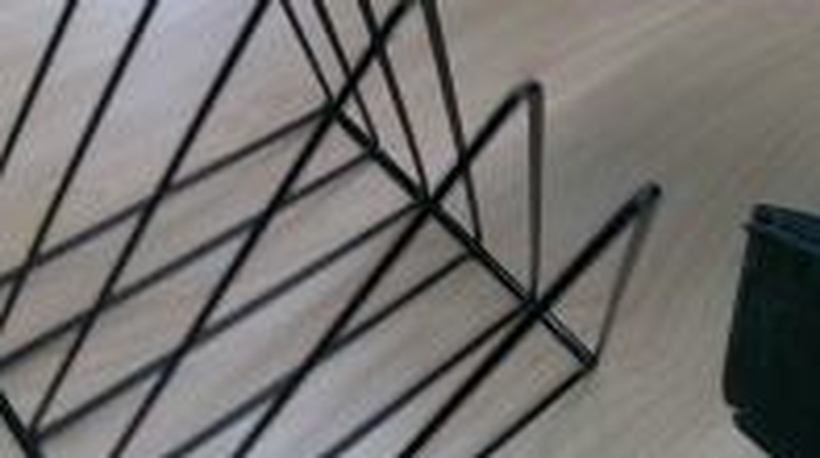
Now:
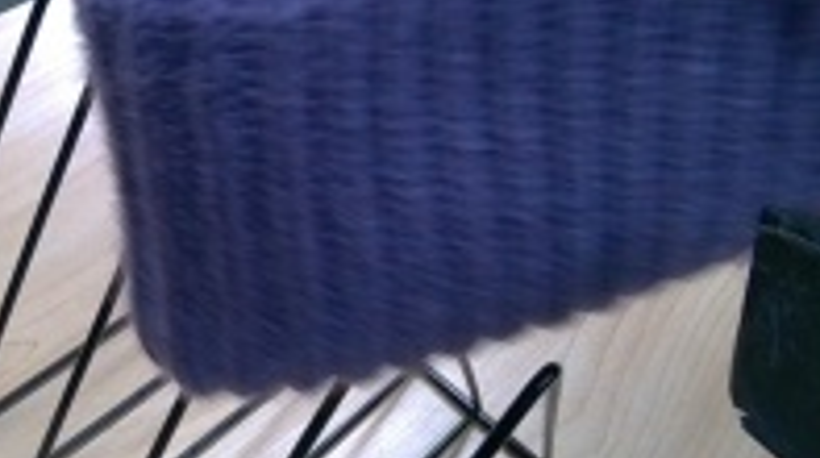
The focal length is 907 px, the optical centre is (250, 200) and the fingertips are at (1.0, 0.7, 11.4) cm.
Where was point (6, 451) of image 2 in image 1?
[67, 290]
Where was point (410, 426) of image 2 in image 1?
[461, 307]
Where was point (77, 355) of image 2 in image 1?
[142, 208]
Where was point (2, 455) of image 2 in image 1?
[63, 293]
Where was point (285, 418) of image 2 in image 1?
[340, 287]
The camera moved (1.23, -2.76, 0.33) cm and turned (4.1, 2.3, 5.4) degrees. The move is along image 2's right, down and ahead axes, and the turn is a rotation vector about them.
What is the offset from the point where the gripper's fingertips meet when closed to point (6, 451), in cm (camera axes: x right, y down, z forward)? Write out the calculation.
Same point in image 1: (67, 290)
Lens distortion: small
Without the rotation = (67, 290) rotated by (-4.1, -2.3, -5.4) degrees = (39, 376)
Shift in y = 376 − 451 = -75 px
Pixels from centre = 376 − 200 = 176 px
Depth = (focal length × move down − pixels from centre × move ahead) ÷ shift = (907 × (-2.76) − 176 × 0.33) ÷ (-75) = (-2503.32 − 58.08) ÷ (-75) = -2561.4 ÷ (-75) = 34.2 cm
Right of the camera = (x − centre x) × depth ÷ focal length = (6 − 250) × 34.2 ÷ 907 = -9.2 cm
Down from the camera = (y − centre y) × depth ÷ focal length = (451 − 200) × 34.2 ÷ 907 = 9.5 cm
From the fingertips = (right, down, depth) − fingertips = (-9.2, 9.5, 34.2) − (1.0, 0.7, 11.4) = (-10.2, 8.8, 22.8) cm
Between the fingers? no
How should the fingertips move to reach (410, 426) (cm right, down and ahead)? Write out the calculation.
Same point in image 1: (461, 307)
Lens distortion: small
Without the rotation = (461, 307) rotated by (-4.1, -2.3, -5.4) degrees = (437, 353)
Shift in y = 353 − 426 = -73 px
Pixels from centre = 353 − 200 = 153 px
Depth = (focal length × move down − pixels from centre × move ahead) ÷ shift = (907 × (-2.76) − 153 × 0.33) ÷ (-73) = (-2503.32 − 50.49) ÷ (-73) = -2553.81 ÷ (-73) = 35.0 cm
Right of the camera = (x − centre x) × depth ÷ focal length = (410 − 250) × 35.0 ÷ 907 = 6.2 cm
Down from the camera = (y − centre y) × depth ÷ focal length = (426 − 200) × 35.0 ÷ 907 = 8.7 cm
From the fingertips = (right, down, depth) − fingertips = (6.2, 8.7, 35.0) − (1.0, 0.7, 11.4) = (5.2, 8.0, 23.6) cm
Between the fingers? no
